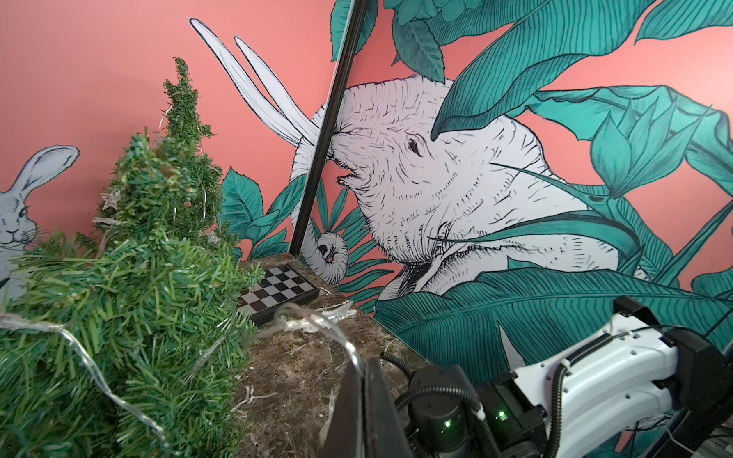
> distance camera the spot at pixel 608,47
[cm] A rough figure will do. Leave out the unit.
53
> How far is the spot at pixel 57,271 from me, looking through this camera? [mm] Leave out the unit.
158
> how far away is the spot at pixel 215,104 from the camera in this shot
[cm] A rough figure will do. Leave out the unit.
63
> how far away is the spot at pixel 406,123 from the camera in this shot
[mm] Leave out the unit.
772
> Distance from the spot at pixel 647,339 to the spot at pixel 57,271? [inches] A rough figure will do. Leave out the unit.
21
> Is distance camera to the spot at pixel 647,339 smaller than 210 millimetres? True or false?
False
